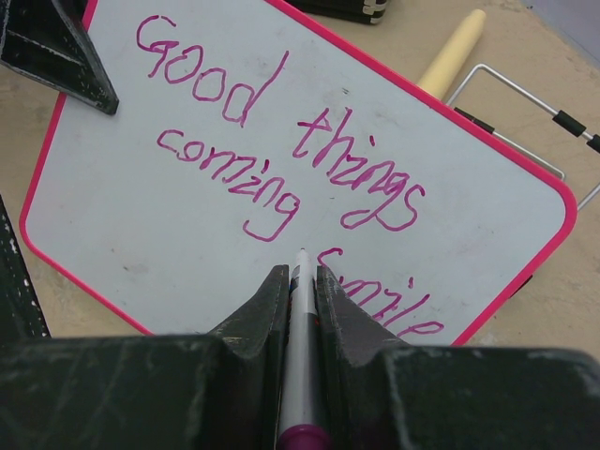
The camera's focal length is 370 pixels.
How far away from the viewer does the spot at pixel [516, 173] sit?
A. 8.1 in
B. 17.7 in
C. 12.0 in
A
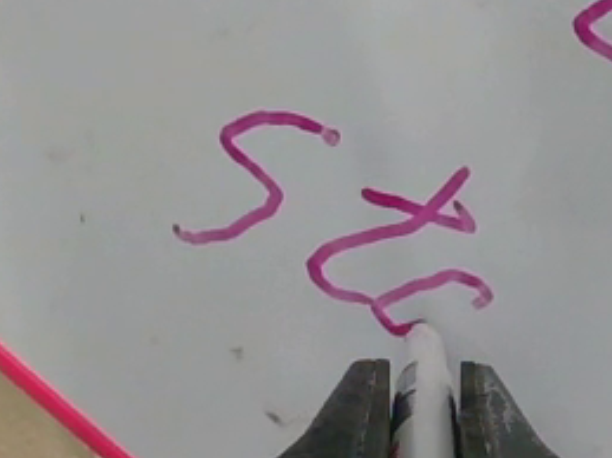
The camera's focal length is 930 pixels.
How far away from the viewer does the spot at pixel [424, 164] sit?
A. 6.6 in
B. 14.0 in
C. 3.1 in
A
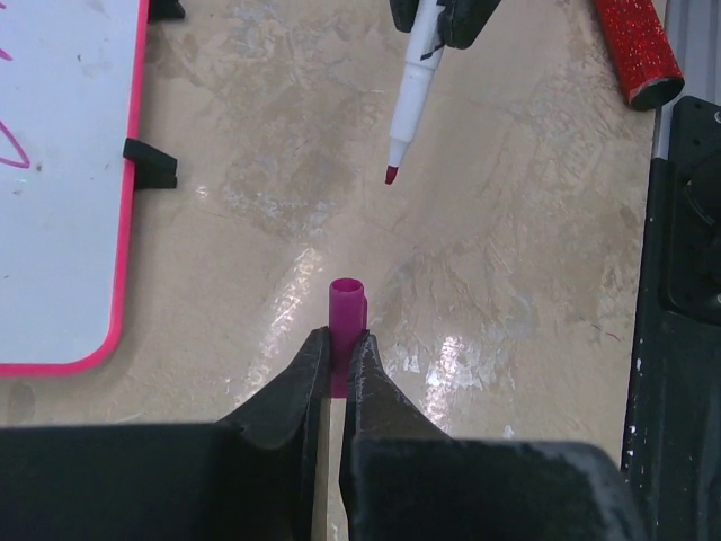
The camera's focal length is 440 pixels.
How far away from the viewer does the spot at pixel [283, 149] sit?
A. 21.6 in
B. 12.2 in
B
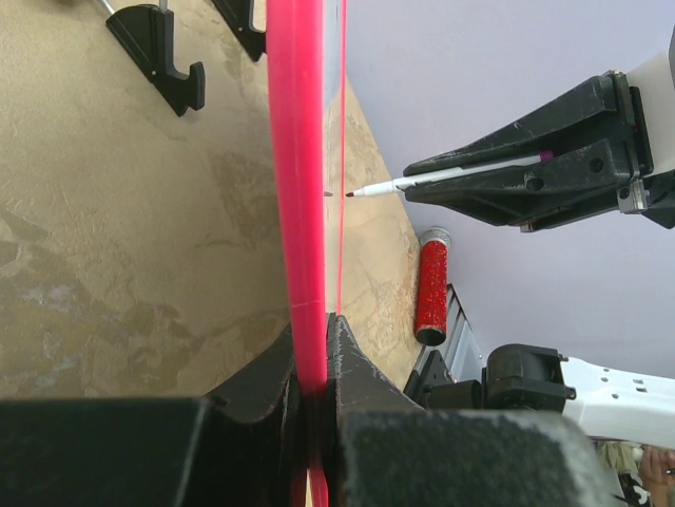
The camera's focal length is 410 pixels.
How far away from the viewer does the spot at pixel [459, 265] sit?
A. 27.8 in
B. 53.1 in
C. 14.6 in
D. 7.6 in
A
